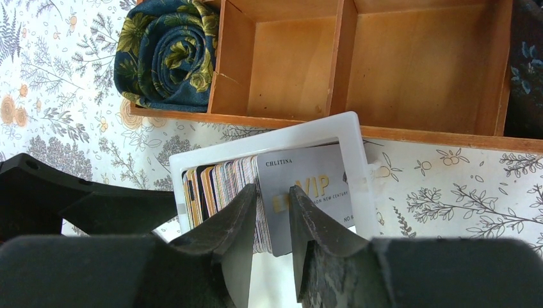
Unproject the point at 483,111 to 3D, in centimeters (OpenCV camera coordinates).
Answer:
(12.0, -2.6, 15.7)

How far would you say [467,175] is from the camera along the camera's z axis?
17.6 centimetres

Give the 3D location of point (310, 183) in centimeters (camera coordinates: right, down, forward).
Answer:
(2.0, 1.4, 15.0)

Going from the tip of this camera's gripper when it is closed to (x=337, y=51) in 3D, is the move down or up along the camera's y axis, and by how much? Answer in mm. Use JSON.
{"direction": "up", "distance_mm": 80}

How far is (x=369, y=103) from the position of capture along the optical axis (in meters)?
0.197

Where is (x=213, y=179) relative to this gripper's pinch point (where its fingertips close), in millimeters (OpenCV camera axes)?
(-35, -5, 13)

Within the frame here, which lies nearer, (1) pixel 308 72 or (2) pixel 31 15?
(1) pixel 308 72

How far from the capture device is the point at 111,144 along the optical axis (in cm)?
32.1

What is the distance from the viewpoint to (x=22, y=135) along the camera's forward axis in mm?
407

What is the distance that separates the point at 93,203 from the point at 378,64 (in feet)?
0.742

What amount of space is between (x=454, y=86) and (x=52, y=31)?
18.35 inches

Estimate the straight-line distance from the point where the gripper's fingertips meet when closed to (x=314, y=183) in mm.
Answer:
23

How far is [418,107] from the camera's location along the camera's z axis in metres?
0.184

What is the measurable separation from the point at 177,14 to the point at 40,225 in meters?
0.172

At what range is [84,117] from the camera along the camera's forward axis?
1.120ft

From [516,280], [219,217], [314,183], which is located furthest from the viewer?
[314,183]

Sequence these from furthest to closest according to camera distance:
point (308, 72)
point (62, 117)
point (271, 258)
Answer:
point (62, 117)
point (271, 258)
point (308, 72)

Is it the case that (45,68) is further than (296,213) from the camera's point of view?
Yes

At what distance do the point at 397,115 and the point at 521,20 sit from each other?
0.291 ft

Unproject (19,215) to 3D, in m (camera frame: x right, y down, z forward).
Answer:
(-0.153, 0.035, 0.165)

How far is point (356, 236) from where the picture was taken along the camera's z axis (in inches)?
3.17

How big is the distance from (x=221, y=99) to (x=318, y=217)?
0.452ft

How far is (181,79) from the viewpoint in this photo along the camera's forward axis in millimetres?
230

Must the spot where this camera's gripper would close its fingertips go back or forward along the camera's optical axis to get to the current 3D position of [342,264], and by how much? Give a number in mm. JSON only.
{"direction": "back", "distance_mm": 105}

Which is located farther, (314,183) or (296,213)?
(314,183)

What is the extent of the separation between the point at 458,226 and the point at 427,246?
182 mm

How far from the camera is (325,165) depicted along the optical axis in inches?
5.98
